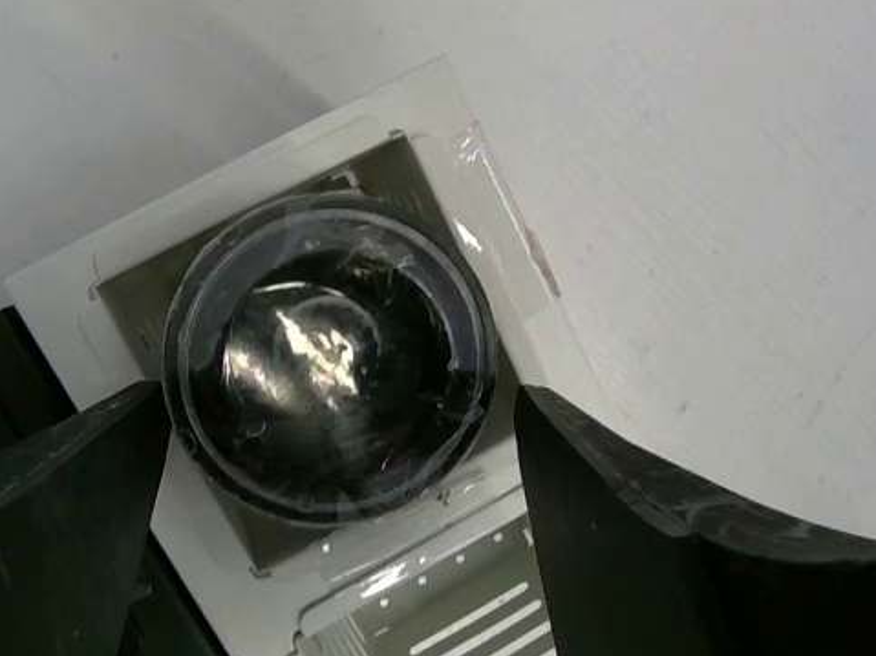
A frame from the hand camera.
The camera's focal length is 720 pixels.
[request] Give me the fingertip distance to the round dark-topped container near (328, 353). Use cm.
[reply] 2.0
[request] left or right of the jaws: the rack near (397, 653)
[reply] right
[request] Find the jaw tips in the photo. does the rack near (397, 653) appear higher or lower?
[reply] lower
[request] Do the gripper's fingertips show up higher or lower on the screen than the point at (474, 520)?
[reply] higher
